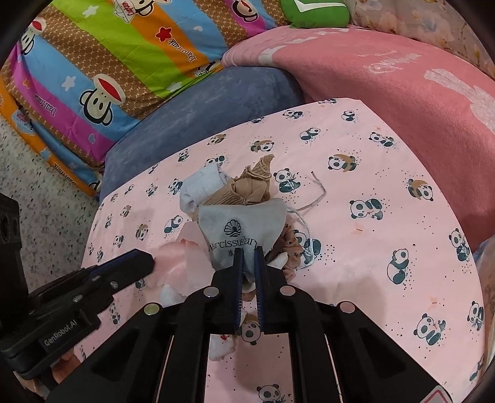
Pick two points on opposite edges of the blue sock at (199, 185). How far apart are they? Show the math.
Real size ≈ 6.3 cm
Edge pixels: (179, 204), (219, 168)
Apparent size = √((219 - 179)² + (204 - 168)²) = 54 px
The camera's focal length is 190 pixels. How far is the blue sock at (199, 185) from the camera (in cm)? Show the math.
Depth = focal length · real size / apparent size = 190 · 6.3 / 54 = 22.2 cm
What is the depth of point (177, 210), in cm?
25.6
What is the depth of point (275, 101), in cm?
50.9
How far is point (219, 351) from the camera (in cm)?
13.0
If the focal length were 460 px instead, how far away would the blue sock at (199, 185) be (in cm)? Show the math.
Depth = focal length · real size / apparent size = 460 · 6.3 / 54 = 53.7 cm
